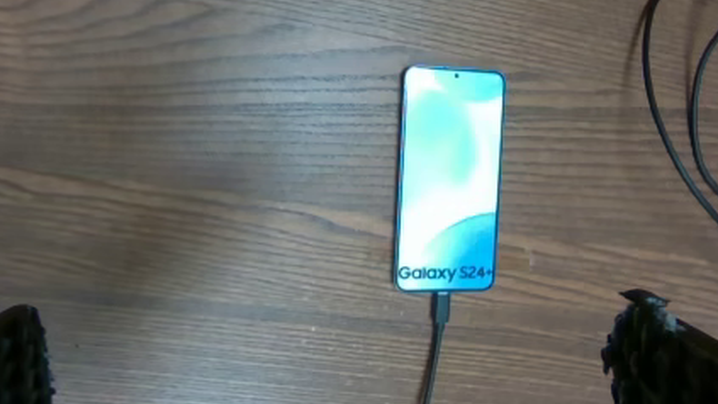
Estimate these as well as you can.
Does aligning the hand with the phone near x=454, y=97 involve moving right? Yes
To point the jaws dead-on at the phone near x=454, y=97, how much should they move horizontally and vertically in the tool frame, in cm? right by 9.8; down by 6.9
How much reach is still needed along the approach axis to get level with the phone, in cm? 28.8
